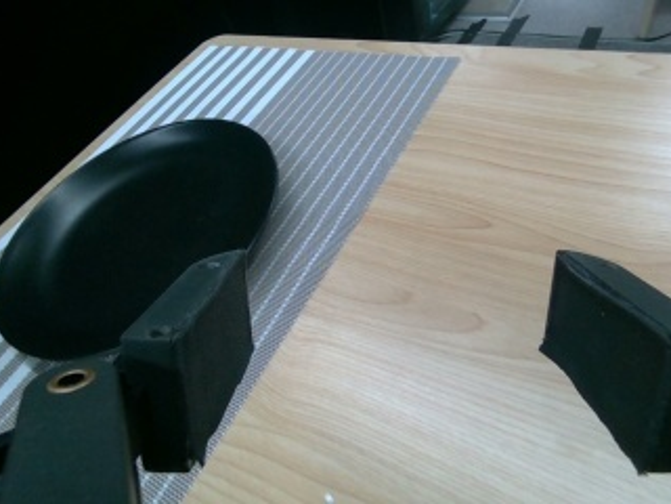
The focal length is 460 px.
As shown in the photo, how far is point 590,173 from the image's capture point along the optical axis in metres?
0.267

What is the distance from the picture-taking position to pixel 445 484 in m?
0.192

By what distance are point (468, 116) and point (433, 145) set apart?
3.8 centimetres

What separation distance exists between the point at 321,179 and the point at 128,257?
0.151 meters

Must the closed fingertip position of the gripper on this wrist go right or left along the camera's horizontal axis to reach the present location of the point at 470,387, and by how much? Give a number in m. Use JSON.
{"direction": "right", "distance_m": 0.049}

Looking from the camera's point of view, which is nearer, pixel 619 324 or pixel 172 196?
pixel 619 324

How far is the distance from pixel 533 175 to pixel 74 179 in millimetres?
351

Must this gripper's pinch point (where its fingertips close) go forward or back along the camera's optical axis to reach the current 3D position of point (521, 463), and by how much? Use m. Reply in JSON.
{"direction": "forward", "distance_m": 0.076}

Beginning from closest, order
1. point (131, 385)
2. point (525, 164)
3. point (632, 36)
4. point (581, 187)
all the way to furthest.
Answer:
point (131, 385), point (581, 187), point (525, 164), point (632, 36)

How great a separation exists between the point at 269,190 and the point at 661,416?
0.273 meters

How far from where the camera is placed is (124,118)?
0.477m

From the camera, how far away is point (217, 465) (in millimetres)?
228

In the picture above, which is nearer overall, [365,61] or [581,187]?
[581,187]

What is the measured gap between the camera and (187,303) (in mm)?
77

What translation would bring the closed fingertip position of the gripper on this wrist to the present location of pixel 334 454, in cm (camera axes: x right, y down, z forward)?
(-1.6, 8.9, 10.2)

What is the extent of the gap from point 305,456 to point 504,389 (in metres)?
0.099

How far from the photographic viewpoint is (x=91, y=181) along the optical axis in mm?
384

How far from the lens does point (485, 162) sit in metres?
0.297

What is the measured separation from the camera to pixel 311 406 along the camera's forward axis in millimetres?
231

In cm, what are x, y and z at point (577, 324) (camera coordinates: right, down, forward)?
(4.7, 1.4, 8.5)

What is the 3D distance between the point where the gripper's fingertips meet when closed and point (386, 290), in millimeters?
150

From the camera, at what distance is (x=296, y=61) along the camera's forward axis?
0.447m

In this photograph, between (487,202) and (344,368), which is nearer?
(344,368)

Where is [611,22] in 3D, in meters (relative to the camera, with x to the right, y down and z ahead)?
(0.714, -0.595, 1.130)

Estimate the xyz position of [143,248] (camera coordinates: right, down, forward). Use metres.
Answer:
(-0.139, -0.002, 0.340)

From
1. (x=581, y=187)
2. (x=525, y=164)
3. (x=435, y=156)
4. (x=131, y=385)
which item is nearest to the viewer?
(x=131, y=385)

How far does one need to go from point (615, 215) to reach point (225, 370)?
0.791 feet
